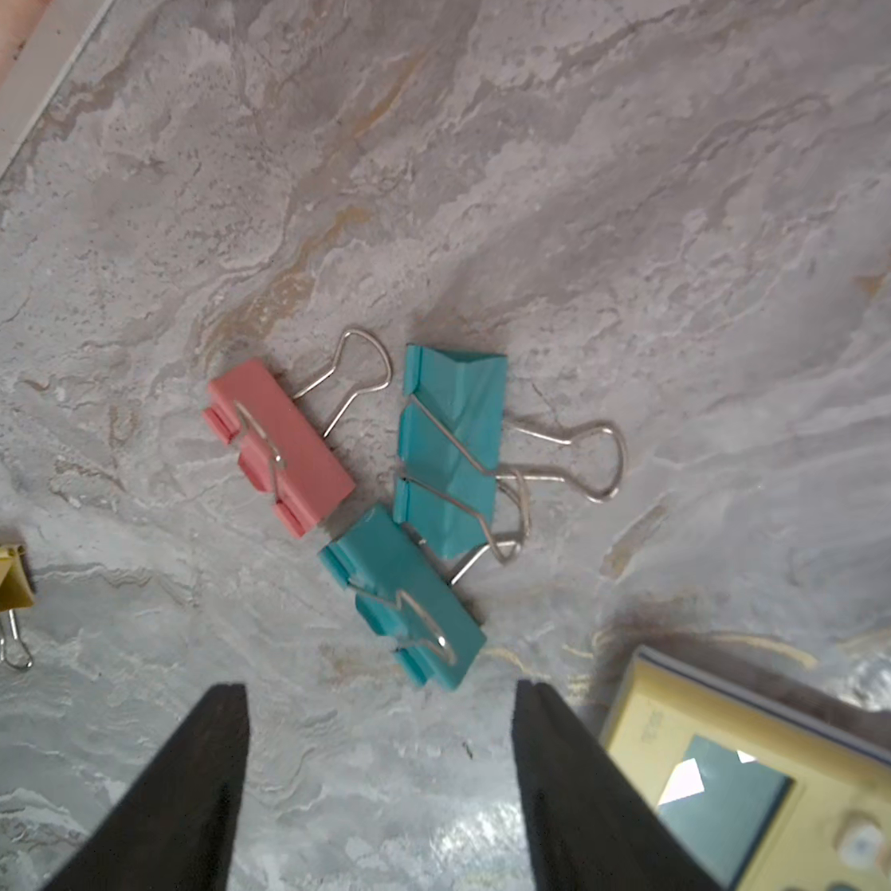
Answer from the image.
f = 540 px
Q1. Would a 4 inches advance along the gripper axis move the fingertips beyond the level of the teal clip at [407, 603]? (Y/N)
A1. Y.

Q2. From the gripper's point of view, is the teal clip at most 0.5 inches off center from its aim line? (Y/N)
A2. N.

